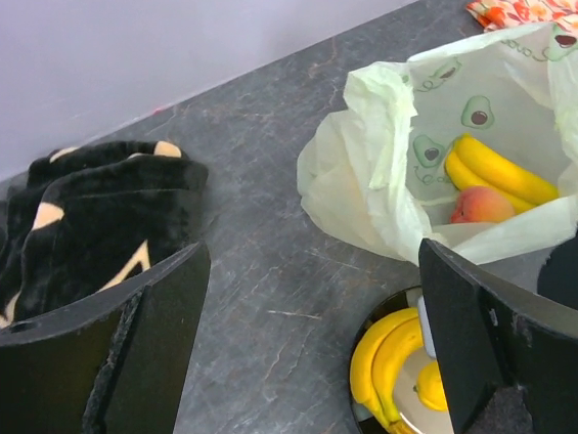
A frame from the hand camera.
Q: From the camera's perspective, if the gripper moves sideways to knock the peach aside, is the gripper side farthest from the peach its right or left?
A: left
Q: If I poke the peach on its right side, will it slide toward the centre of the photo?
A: yes
